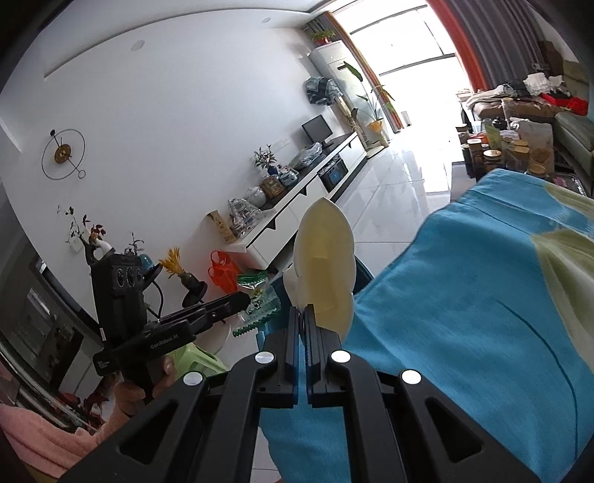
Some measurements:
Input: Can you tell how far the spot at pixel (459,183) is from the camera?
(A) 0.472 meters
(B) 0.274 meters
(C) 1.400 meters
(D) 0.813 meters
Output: D
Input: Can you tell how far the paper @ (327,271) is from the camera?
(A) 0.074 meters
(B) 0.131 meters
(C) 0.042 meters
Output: B
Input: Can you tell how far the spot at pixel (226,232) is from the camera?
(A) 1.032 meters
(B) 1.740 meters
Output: B
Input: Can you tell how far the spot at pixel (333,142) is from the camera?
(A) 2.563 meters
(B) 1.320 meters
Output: A
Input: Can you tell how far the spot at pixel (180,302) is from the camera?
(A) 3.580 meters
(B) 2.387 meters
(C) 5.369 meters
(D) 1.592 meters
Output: D
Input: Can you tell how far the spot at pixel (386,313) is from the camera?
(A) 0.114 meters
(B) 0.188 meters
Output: B
